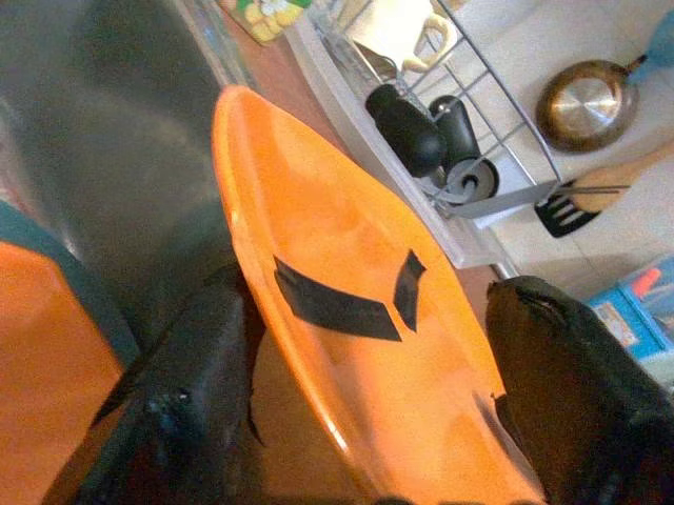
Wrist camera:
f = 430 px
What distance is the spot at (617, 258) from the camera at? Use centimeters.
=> Approximately 63.9 cm
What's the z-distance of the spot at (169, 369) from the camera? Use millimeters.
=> Approximately 63 mm
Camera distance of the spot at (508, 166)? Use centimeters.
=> Approximately 55.2 cm
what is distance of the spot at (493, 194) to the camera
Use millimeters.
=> Approximately 483 mm
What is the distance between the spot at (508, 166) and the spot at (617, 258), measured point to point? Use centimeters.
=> Approximately 24.8 cm
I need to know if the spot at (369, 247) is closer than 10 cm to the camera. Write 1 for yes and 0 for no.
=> 0
